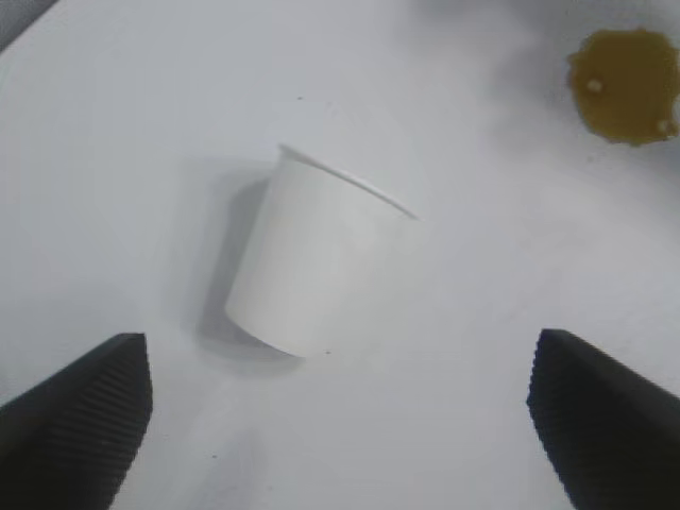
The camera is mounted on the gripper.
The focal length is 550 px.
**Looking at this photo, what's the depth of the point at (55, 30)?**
11.1 inches

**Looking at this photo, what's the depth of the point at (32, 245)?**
10.6 inches

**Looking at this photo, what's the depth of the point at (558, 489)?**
9.8 inches

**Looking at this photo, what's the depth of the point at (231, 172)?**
10.7 inches

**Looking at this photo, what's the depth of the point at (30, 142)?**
10.8 inches

